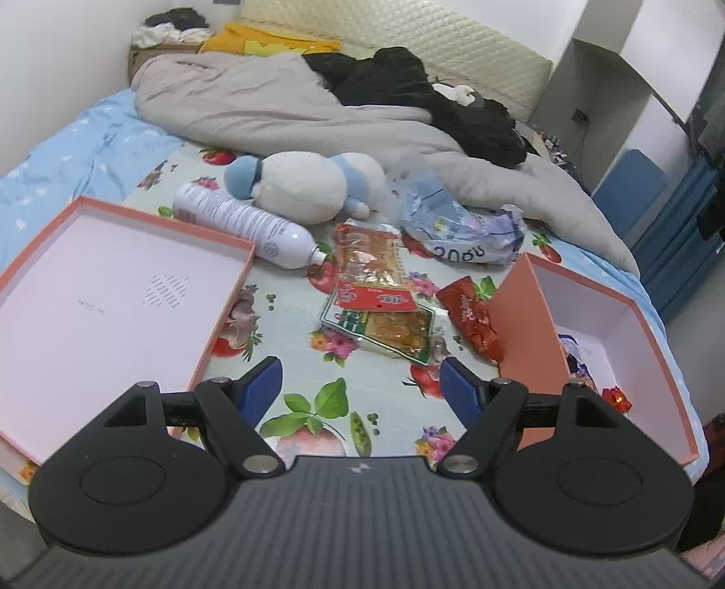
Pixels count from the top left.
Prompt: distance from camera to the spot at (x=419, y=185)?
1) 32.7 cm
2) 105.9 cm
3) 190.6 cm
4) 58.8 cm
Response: 4

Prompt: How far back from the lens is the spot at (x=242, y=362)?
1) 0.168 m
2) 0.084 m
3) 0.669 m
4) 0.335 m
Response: 4

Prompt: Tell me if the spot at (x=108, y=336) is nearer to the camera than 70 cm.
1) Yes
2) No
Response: 1

